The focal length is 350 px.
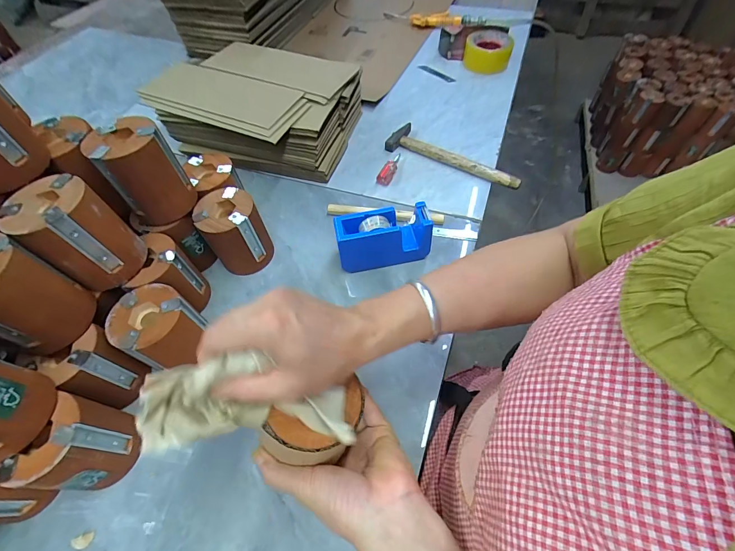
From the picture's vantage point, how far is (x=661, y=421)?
138 mm

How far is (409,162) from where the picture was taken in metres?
0.608

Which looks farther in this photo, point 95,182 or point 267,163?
point 267,163

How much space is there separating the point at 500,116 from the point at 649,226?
20.39 inches

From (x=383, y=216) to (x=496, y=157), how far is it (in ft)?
0.958

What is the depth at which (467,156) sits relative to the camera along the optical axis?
1.984 feet

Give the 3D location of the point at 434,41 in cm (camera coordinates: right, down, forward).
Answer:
(14.8, -51.9, 77.0)

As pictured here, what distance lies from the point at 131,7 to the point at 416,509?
1.454 meters

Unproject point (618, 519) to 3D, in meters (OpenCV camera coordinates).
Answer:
(0.092, 0.089, 0.127)

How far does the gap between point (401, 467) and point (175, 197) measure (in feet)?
1.242

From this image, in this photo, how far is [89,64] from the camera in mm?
780

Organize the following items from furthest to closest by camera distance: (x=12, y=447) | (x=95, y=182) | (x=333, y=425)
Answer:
1. (x=95, y=182)
2. (x=12, y=447)
3. (x=333, y=425)

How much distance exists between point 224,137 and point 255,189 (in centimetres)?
9.2

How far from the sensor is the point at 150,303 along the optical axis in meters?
0.381

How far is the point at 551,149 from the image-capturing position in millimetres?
1505

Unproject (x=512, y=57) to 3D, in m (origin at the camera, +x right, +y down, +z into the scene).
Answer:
(0.303, -0.456, 0.726)

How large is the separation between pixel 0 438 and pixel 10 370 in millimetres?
52

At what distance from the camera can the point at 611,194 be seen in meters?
1.317

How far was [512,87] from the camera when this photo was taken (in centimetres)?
70.7

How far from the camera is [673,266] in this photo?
0.149 m

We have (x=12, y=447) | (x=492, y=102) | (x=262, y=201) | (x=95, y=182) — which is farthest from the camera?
(x=492, y=102)

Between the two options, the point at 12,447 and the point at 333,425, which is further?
the point at 12,447
